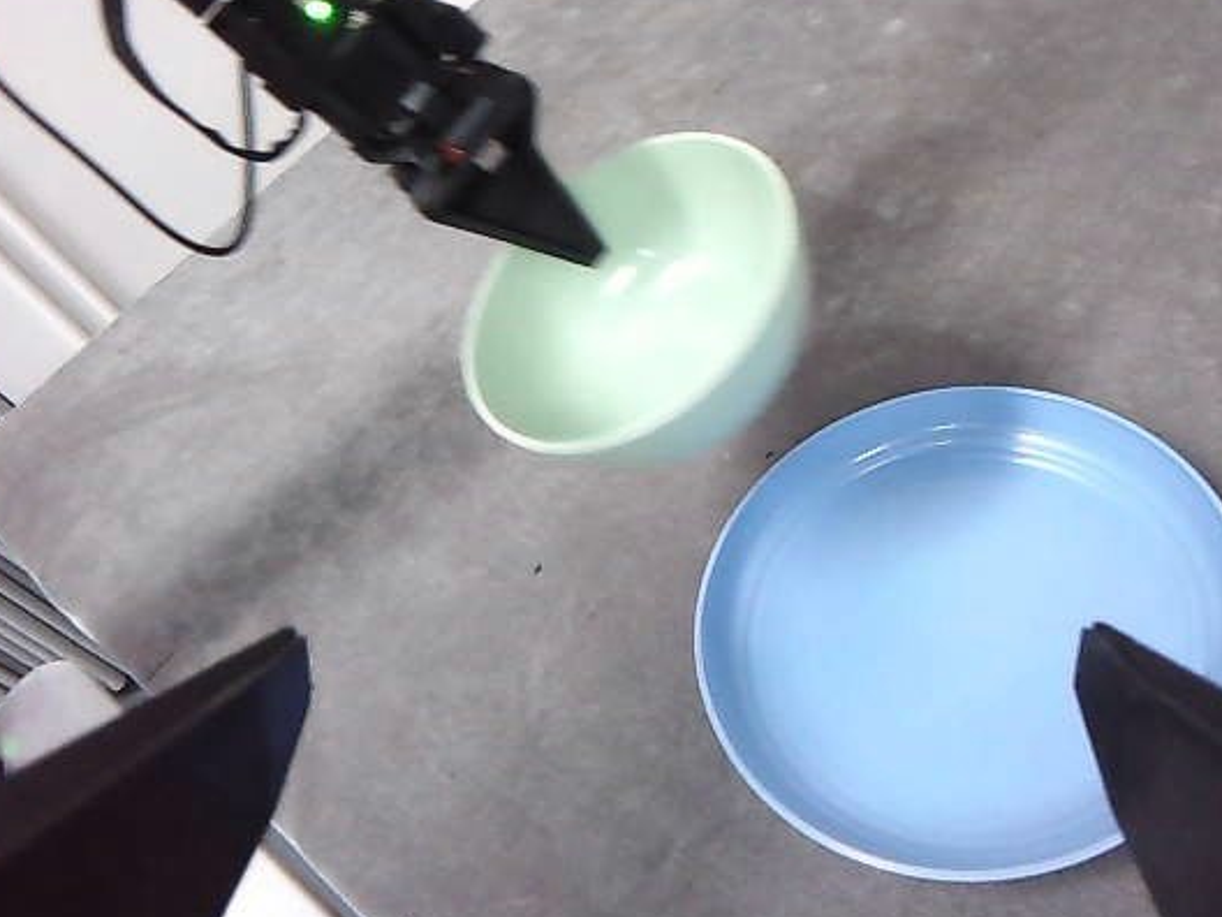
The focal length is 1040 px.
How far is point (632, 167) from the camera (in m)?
0.435
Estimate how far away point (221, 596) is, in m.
0.552
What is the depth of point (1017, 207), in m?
0.534
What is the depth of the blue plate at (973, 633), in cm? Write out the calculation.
True size ≈ 19.7 cm
Edge pixels: (795, 827), (1142, 430)
Apparent size = √((1142 - 795)² + (827 - 430)²) = 527 px
Depth = focal length · true size / apparent size = 1040 · 19.7 / 527 = 38.9 cm
